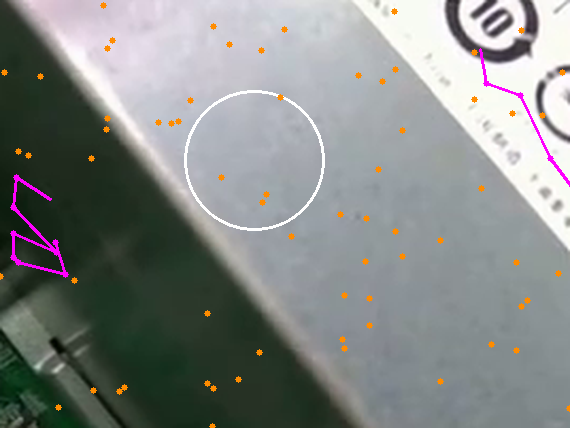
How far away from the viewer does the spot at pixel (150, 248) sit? It's about 6.5 cm away.
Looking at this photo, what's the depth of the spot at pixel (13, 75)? Close to 6.6 cm.
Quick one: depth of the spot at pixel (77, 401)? The camera is 18.4 cm from the spot at pixel (77, 401).
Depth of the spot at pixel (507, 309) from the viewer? Looks like 5.5 cm.
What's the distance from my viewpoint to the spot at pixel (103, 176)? Approximately 6.3 cm.
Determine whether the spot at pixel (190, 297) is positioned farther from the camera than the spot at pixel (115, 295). Nope
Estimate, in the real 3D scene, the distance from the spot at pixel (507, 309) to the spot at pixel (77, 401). Approximately 14.6 cm.
